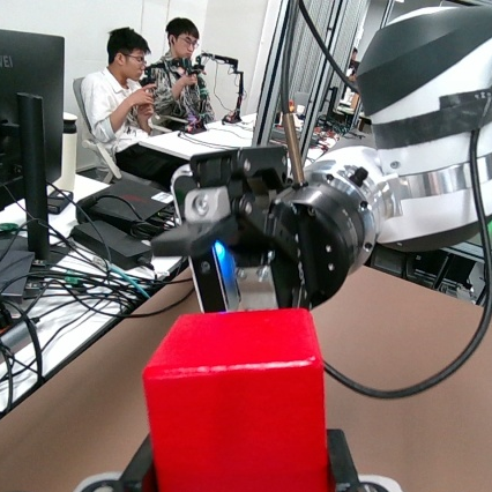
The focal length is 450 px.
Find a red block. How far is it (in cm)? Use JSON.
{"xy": [233, 378], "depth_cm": 12.3}
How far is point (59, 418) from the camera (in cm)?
60.6
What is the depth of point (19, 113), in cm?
80.8
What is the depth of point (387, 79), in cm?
31.4
